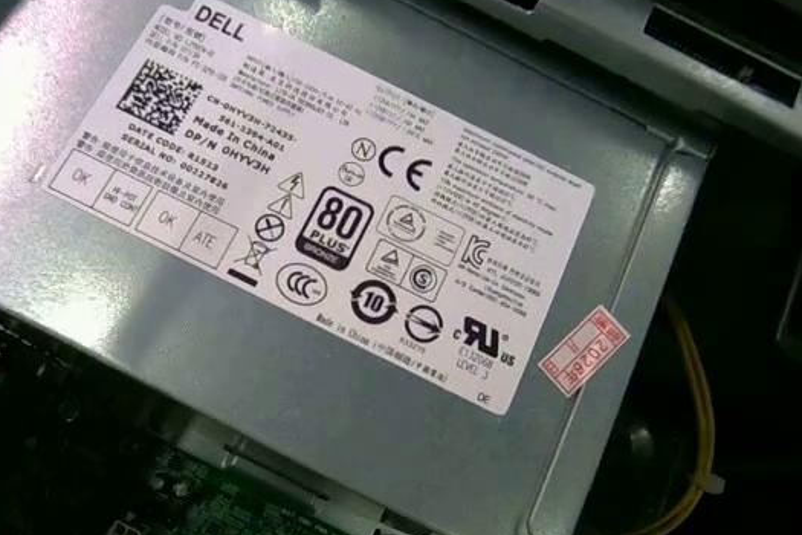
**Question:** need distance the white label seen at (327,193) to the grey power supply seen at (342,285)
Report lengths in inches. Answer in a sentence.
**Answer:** Going straight from the white label seen at (327,193) to the grey power supply seen at (342,285) covers 0.6 inches.

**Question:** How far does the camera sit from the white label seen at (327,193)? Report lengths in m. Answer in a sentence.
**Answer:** The distance between the lens and the white label seen at (327,193) is 0.095 metres.

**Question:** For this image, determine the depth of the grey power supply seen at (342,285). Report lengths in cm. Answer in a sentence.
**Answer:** The camera is separated from the grey power supply seen at (342,285) by 9.2 centimetres.

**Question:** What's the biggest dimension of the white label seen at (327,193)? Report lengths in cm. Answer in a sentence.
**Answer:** Based on the photo, the length of the white label seen at (327,193) is estimated at 7.8 centimetres.

